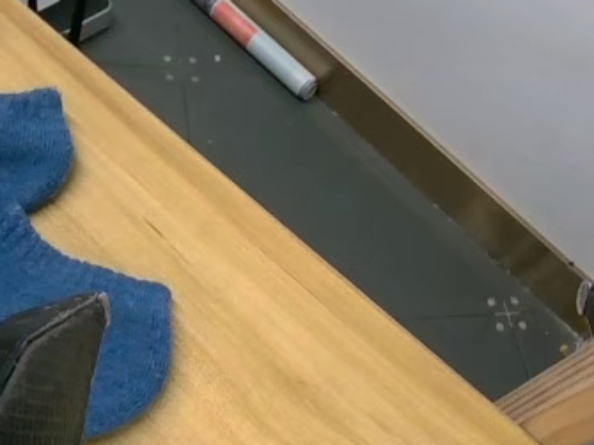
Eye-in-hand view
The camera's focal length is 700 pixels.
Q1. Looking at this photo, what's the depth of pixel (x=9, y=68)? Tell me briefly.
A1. Somewhere near 0.310 m.

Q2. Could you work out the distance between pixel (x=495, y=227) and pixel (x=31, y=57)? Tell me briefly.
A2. Roughly 0.983 m.

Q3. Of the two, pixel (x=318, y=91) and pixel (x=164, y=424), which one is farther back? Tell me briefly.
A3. I think pixel (x=318, y=91).

